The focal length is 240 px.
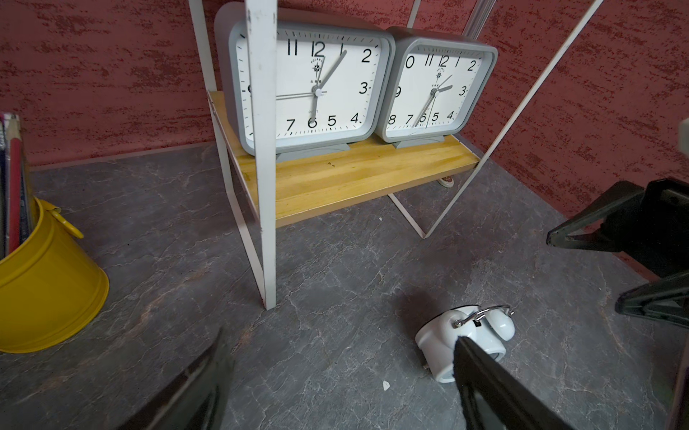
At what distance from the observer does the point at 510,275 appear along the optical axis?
42.5cm

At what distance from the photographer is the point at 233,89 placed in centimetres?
17.5

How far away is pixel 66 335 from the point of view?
0.24 metres

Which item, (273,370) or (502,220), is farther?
(502,220)

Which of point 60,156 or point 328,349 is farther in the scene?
point 60,156

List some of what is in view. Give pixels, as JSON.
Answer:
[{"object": "yellow pen bucket", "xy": [48, 290]}]

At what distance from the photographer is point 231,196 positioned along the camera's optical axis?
15.56 inches

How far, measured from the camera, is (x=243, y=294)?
1.007 feet

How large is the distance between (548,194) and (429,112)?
0.58m

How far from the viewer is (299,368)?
0.27 m

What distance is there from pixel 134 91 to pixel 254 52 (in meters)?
0.42

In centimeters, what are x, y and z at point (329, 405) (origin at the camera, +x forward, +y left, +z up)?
(25.6, 1.3, -19.0)

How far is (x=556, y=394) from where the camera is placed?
313 mm

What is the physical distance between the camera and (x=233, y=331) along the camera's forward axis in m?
0.28

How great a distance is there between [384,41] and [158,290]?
1.152 ft

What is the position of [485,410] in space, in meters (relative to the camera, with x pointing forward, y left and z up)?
(0.079, -0.047, -0.061)

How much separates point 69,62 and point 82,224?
0.678 feet

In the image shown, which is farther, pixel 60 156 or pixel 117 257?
pixel 60 156
